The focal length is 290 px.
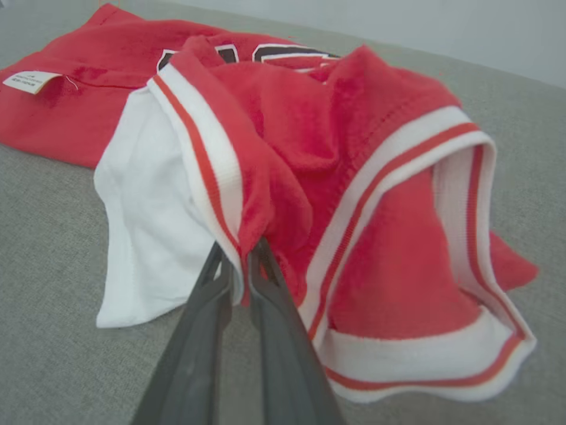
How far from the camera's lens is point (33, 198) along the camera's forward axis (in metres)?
0.161

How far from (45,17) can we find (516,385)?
51.6 centimetres

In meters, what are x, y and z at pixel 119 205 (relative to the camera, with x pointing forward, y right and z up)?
(0.148, -0.089, 0.004)

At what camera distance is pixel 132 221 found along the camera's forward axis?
0.417 feet

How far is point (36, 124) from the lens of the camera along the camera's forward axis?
18.0 cm

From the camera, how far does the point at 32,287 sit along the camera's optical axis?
0.454ft

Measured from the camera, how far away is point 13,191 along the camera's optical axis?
163mm

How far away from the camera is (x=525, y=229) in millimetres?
170

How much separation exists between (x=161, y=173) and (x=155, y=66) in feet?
0.454

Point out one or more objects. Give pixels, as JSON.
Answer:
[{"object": "jersey", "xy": [345, 177]}]

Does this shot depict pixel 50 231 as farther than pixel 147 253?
Yes

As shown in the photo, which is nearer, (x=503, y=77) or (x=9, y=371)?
(x=9, y=371)

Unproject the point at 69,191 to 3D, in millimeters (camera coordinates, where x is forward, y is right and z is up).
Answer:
(164, -133, 13)

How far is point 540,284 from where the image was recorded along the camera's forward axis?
0.503 ft

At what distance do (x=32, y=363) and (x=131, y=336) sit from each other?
5.2 cm

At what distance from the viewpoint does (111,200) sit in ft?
0.495

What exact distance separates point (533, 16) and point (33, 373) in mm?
562

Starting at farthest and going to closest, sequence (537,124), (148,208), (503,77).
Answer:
(503,77) > (537,124) > (148,208)
